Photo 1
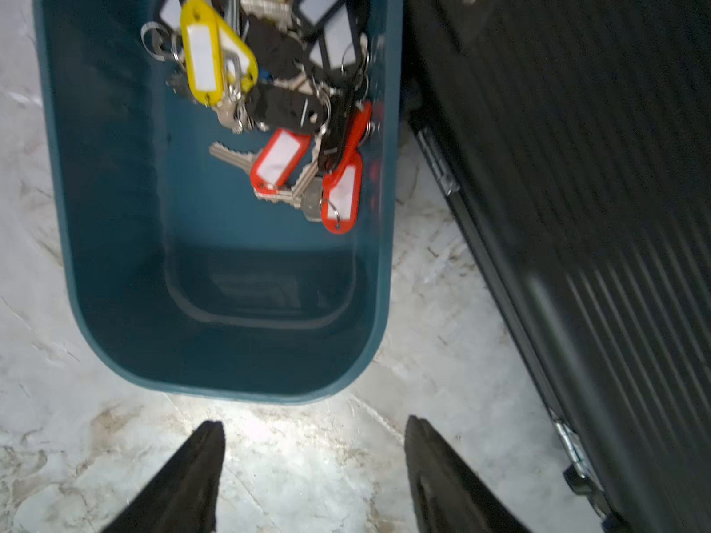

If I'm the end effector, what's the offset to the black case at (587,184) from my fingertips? Right: 10.3 cm, then up: 6.3 cm, then forward: 5.4 cm.
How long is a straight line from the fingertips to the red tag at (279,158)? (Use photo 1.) Roughly 15.0 cm.
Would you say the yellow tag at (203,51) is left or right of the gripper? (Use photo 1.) Left.
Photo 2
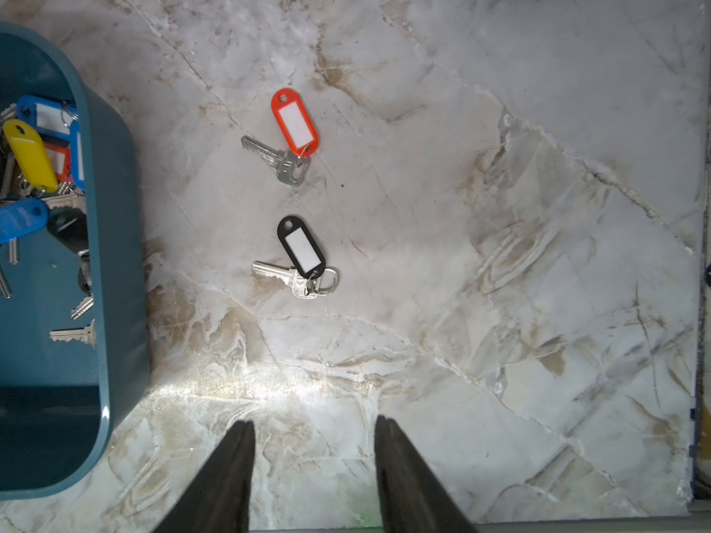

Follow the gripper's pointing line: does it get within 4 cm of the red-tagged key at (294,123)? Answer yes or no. No.
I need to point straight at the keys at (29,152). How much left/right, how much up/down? Left: 19.6 cm, then up: 6.1 cm.
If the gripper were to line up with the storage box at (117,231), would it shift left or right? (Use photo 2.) Left.
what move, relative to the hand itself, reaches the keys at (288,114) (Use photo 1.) Left: 1.9 cm, then up: 8.3 cm, then forward: 13.9 cm.
